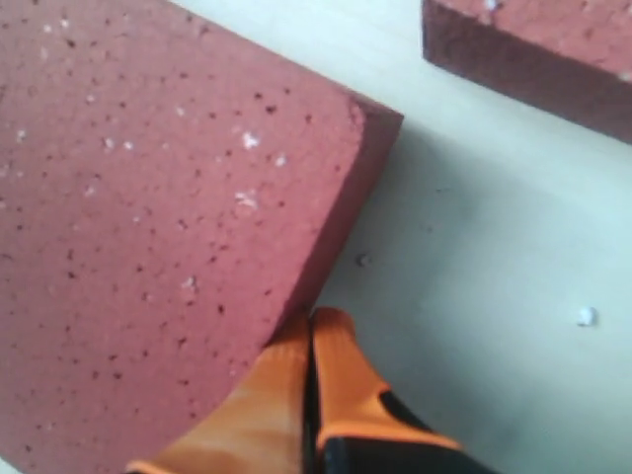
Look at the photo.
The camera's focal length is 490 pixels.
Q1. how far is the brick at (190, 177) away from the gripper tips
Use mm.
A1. 52 mm

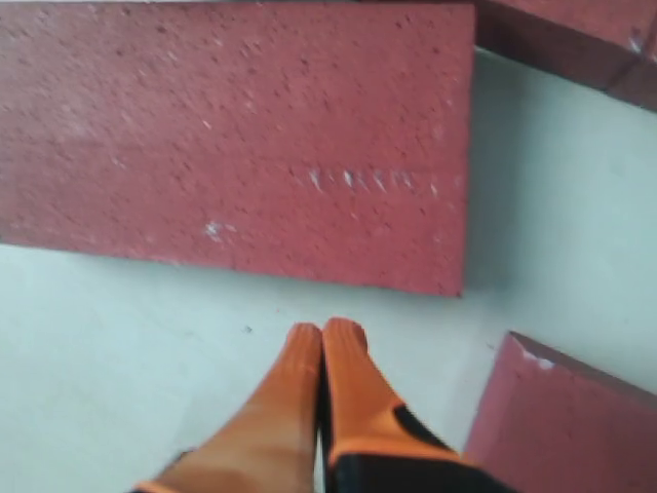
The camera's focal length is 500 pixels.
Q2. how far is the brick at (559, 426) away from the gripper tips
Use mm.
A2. 128 mm

